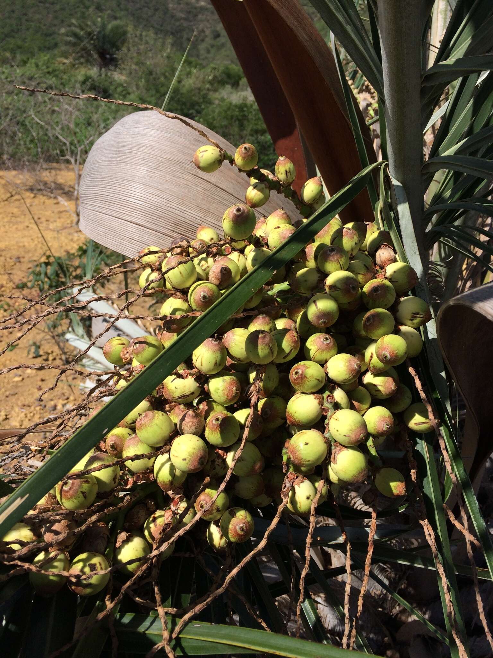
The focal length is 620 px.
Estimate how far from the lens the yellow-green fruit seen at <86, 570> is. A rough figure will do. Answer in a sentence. From the look of it, the yellow-green fruit seen at <86, 570> is 358 millimeters from the camera.
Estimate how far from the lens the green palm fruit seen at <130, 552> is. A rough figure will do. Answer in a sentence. From the look of it, the green palm fruit seen at <130, 552> is 375 millimeters from the camera.
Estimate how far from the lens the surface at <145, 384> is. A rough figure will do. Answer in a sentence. From the look of it, the surface at <145, 384> is 322 millimeters from the camera.
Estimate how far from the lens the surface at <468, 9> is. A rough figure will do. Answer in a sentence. From the look of it, the surface at <468, 9> is 447 millimeters from the camera.
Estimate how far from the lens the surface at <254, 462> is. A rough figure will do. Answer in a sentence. From the look of it, the surface at <254, 462> is 378 millimeters from the camera.
